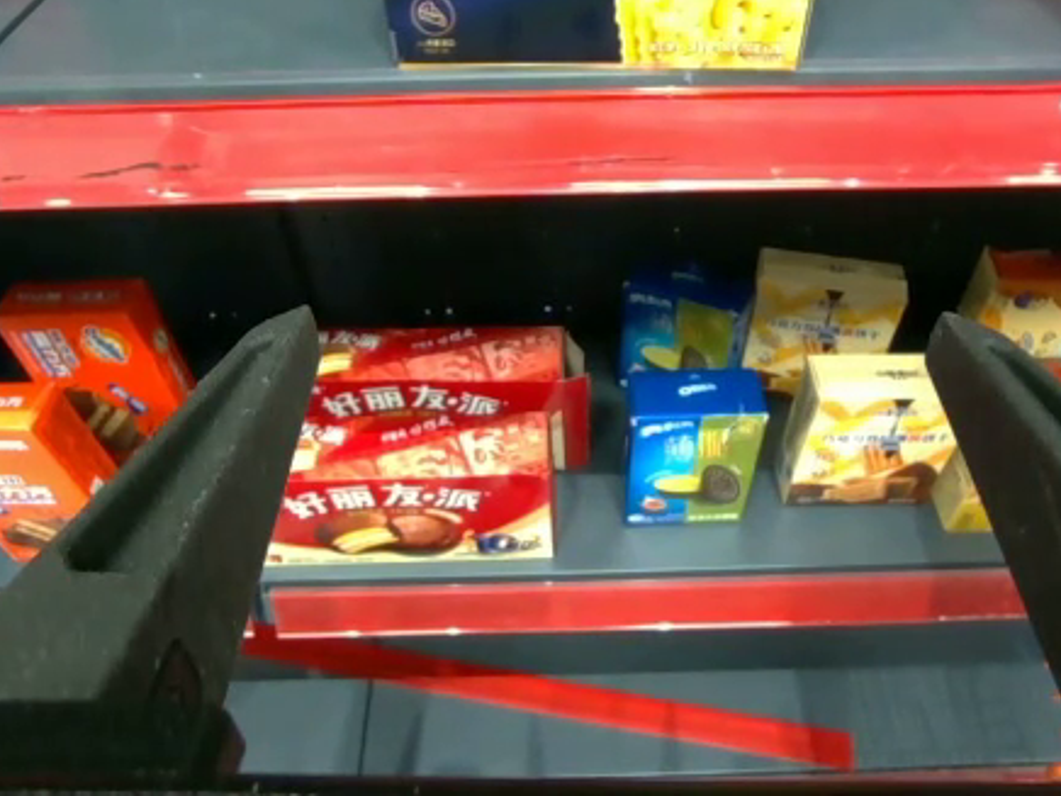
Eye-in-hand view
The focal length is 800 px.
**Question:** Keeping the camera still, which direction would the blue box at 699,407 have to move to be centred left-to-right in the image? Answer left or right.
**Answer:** left

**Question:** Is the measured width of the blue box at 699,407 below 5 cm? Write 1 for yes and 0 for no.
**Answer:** 0

